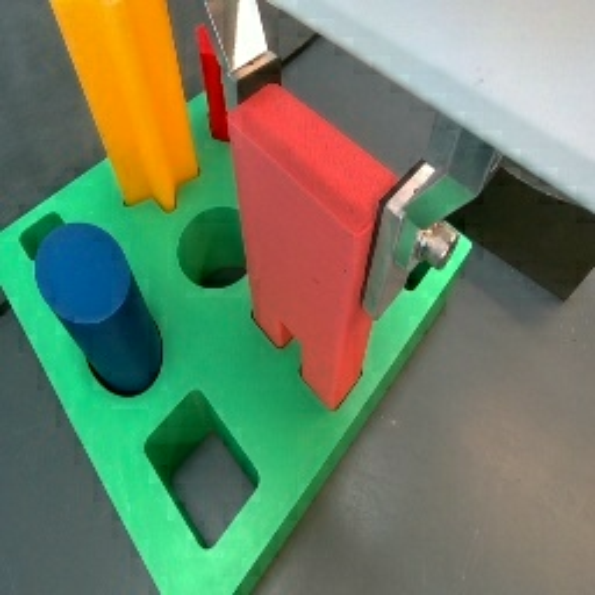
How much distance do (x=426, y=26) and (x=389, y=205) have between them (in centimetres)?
4.5

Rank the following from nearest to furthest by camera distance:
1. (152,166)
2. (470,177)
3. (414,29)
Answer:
1. (414,29)
2. (470,177)
3. (152,166)

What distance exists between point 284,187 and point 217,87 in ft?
0.533

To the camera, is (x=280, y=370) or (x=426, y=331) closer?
(x=280, y=370)

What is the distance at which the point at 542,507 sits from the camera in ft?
0.697

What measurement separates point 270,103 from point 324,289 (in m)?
0.057

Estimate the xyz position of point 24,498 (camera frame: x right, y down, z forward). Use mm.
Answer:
(-159, 89, 215)

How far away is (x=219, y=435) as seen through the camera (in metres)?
0.224

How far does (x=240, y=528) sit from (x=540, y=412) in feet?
0.666

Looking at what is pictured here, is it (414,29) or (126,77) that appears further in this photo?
(126,77)

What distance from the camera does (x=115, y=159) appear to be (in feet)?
0.742

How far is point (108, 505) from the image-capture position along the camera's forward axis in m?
0.213

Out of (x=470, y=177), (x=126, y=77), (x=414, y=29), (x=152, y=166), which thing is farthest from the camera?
(x=152, y=166)

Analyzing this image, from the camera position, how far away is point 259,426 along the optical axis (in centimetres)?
18.4

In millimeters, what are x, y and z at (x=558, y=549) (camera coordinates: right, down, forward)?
(151, 106, 203)

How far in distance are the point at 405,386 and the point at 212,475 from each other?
13.3 cm

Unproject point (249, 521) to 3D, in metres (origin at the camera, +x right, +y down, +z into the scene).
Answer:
(-0.018, 0.075, 0.164)

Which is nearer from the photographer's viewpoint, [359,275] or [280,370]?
[359,275]

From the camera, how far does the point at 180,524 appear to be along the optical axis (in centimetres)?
16.4

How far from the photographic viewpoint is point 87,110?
30.5cm

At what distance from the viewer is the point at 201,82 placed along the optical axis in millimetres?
355

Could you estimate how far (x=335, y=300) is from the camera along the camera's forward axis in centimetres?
13.4

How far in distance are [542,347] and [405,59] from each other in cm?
25.7
